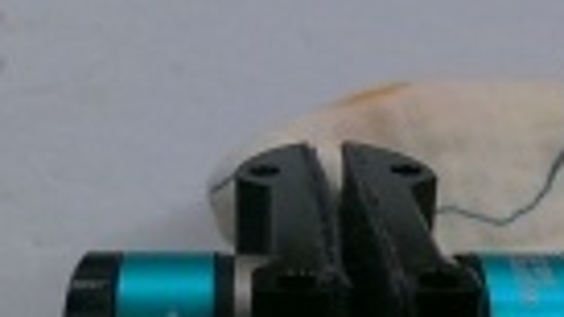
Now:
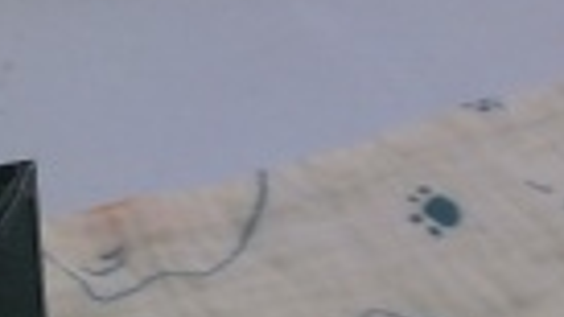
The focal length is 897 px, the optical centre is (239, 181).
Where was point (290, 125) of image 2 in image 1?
out of view
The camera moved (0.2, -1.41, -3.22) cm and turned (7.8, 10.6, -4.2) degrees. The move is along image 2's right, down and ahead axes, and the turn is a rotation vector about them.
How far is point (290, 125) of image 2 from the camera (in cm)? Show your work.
Match in image 1: out of view, so can't triangulate
Depth ≈ 24.7 cm
